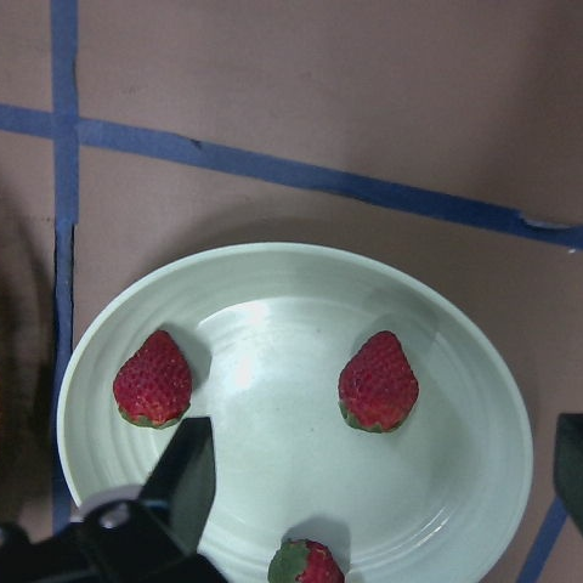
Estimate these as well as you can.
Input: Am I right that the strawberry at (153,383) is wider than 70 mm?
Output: No.
